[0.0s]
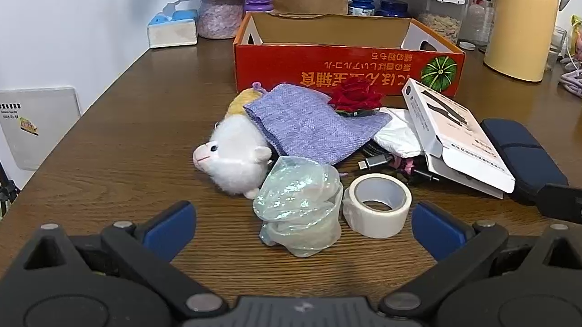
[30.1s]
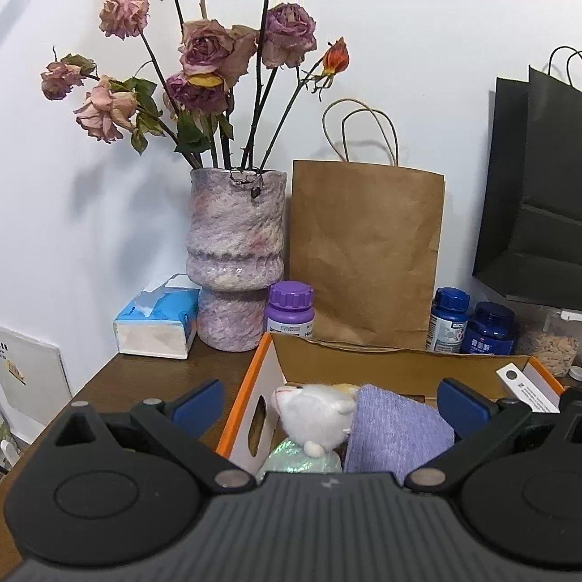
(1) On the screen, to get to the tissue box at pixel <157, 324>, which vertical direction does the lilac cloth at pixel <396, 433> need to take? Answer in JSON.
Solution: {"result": "up"}
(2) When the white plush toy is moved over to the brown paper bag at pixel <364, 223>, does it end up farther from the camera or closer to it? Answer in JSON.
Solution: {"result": "farther"}
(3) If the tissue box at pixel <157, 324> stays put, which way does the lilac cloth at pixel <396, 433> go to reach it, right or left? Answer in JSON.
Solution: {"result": "left"}
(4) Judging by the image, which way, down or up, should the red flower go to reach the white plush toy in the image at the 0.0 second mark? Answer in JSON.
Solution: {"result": "down"}
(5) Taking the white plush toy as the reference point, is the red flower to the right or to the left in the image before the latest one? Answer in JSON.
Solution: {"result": "right"}
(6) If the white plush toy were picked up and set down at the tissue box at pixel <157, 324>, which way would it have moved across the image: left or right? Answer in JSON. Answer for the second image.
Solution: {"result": "left"}
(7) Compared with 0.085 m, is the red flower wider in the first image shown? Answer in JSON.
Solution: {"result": false}
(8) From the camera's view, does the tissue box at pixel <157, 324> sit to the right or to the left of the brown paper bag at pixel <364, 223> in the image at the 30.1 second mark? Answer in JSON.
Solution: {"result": "left"}
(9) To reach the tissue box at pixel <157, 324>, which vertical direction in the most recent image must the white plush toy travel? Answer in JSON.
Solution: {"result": "up"}
